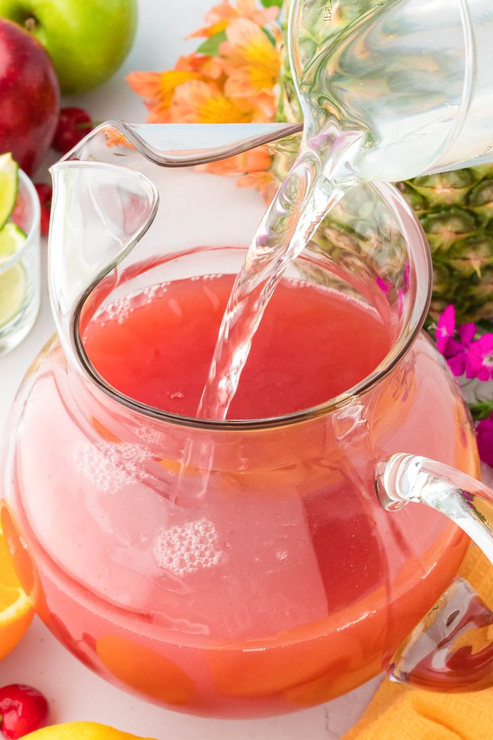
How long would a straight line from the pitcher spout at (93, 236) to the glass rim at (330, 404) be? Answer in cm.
Approx. 11.3 cm
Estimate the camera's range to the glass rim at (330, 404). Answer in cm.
Approx. 45.1 cm
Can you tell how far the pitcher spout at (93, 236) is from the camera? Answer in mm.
Approx. 505 mm
